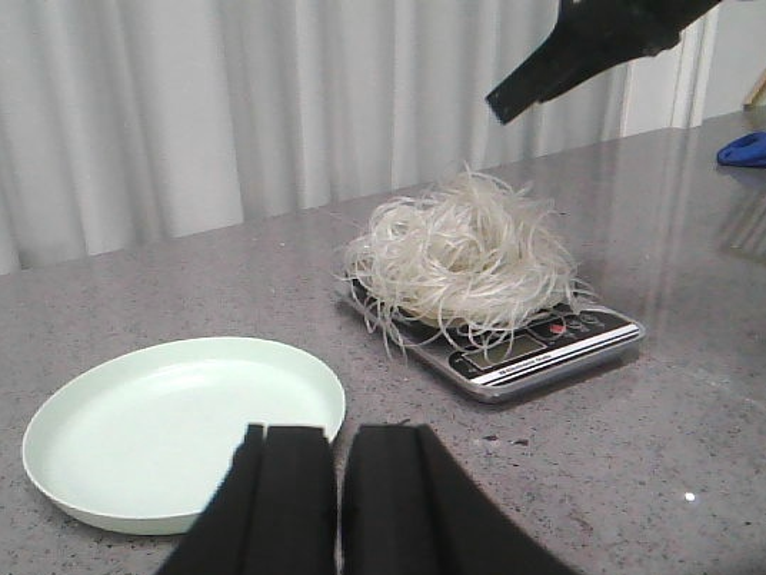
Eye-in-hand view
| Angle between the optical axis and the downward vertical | 67° |
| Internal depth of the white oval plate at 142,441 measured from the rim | 0.7 inches |
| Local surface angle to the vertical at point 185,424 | 89° |
